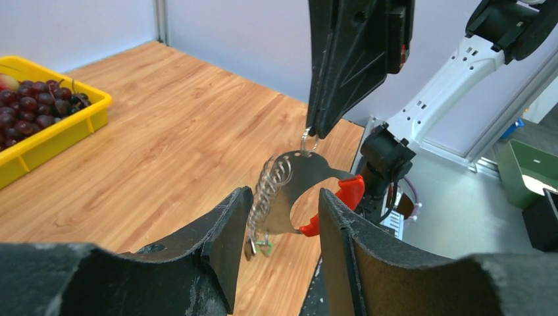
Measured from the camera, the spot at pixel 541,136 is 3.020 metres away.
The depth of the red-headed key at 349,189 is 0.236 metres.
The straight-line distance between the red-headed key at 349,189 and the grey feathery charm at 289,187 is 0.051 metres.
The camera is separated from the grey feathery charm at 289,187 by 0.223 metres.
The camera is separated from the spot at pixel 470,122 by 0.736 metres.
